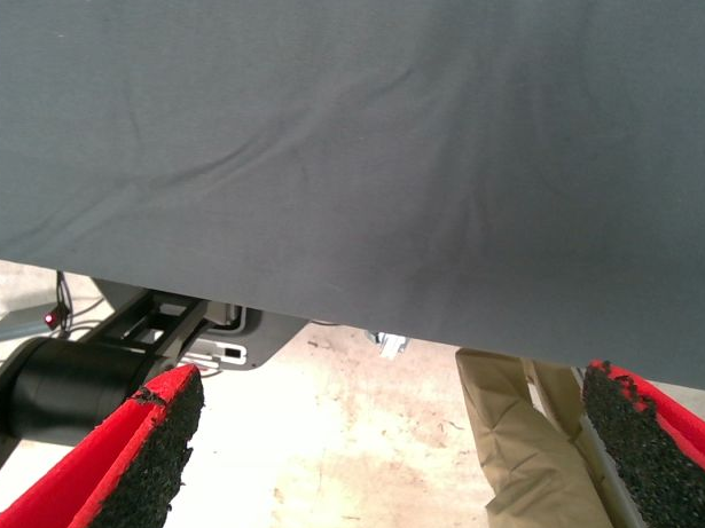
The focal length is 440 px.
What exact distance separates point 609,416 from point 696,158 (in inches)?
6.73

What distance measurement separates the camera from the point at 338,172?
0.688 ft

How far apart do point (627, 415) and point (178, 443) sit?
85 mm

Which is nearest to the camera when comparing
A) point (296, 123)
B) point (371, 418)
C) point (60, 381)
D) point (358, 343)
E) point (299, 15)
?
point (299, 15)

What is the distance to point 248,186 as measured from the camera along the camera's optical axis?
216 millimetres

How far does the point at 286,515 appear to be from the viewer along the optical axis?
209.0 centimetres

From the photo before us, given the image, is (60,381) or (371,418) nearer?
(60,381)

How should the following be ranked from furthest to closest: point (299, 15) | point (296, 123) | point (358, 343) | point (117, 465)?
point (358, 343) → point (296, 123) → point (299, 15) → point (117, 465)

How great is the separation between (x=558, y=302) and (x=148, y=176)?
22.5cm

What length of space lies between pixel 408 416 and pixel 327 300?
5.218 feet

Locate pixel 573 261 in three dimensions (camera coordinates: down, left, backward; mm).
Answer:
(-1, -115, -227)

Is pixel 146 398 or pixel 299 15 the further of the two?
pixel 299 15

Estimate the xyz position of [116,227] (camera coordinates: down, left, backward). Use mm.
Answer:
(-19, 125, -232)

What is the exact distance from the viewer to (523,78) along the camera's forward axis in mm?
183

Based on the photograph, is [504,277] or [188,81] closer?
[188,81]

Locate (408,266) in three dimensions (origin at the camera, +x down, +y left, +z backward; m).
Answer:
(0.001, -0.030, -0.235)

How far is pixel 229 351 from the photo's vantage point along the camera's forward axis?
1071 millimetres

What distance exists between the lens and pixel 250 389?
1.68 metres

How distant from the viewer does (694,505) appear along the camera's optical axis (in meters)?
0.07

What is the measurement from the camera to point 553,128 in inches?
7.61

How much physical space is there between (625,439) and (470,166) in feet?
0.48

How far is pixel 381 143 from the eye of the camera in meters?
0.20

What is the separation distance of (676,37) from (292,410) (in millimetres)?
1731
